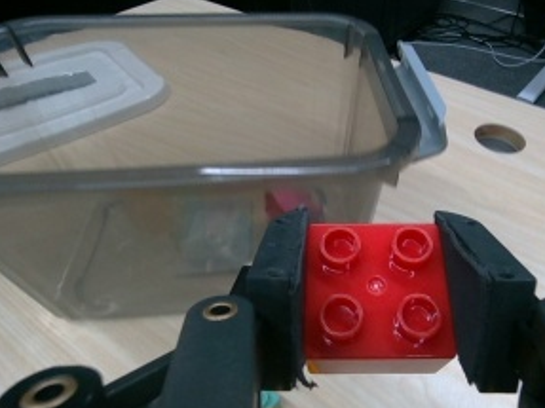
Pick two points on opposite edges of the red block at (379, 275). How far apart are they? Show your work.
Real span ~ 3.4 cm
Edge pixels: (379, 224), (379, 370)
Span in the image = 370 - 224 = 146 px
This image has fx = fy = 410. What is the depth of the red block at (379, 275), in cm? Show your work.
Distance from the camera = focal length * real span / span in the image = 410 * 3.4 / 146 = 9.5 cm
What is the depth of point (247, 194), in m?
0.175
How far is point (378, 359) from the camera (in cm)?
8.7
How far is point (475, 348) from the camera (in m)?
0.078
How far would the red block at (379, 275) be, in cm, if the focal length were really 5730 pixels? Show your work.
Distance from the camera = focal length * real span / span in the image = 5730 * 3.4 / 146 = 133.4 cm
